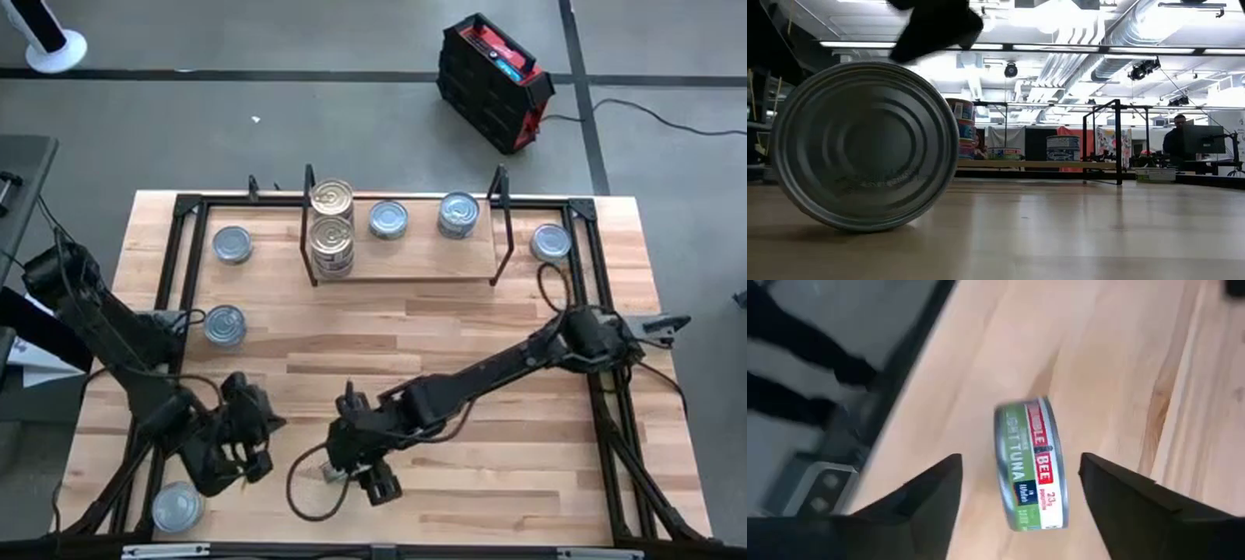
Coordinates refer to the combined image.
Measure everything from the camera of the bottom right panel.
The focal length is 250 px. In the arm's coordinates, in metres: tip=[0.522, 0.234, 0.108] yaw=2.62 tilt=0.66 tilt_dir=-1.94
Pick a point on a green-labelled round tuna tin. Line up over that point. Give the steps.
Green-labelled round tuna tin: pixel (1031, 464)
Where the gripper would land: (1024, 468)
Error right in the image: about 0.003 m
Error up in the image: about 0.002 m
Image right, in the arm's axes = (cos(yaw), sin(yaw)) = (cos(2.62), sin(2.62)) = (-0.867, 0.498)
Image up, in the arm's axes = (-sin(yaw), cos(yaw)) = (-0.498, -0.867)
Move = error right * image right + error up * image up = 0.003 * (-0.867, 0.498) + 0.002 * (-0.498, -0.867) = (-0.004, 0.000) m
Goal = tip + move = (0.522, 0.234) + (-0.004, 0.000) = (0.518, 0.234) m
Length of the move = sqrt((-0.004)^2 + 0.000^2) = 0.004 m
Lined up to begin with (within 0.02 m)? 0.004 < 0.02, so yes
